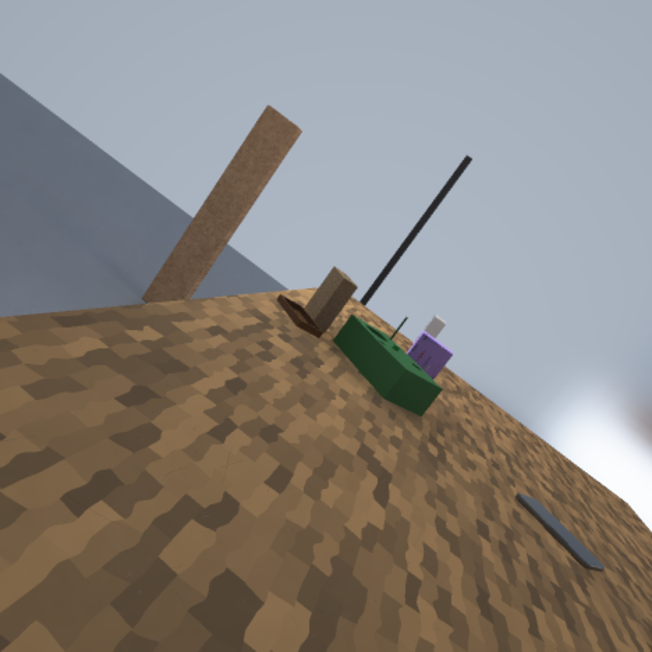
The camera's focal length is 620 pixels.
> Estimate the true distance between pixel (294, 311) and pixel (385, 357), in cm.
20
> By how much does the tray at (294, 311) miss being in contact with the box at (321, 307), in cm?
1
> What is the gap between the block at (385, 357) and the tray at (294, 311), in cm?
5
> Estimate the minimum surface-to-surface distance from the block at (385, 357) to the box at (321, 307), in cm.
2
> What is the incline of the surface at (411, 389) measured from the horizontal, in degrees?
90
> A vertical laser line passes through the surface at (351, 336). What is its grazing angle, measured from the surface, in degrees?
0
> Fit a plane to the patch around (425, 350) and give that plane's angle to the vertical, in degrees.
0
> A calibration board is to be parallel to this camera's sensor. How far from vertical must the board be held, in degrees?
10
